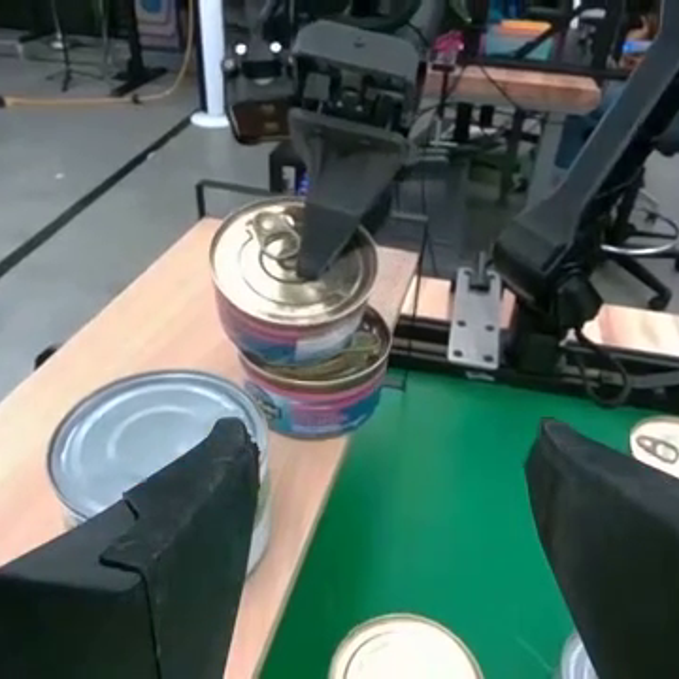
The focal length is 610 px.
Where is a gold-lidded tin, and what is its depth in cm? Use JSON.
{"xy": [400, 647], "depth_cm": 35.3}
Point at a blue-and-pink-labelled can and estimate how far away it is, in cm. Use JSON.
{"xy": [317, 398], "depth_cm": 32.7}
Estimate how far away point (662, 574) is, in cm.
6.8
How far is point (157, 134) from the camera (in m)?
3.59
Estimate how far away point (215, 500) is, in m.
0.08
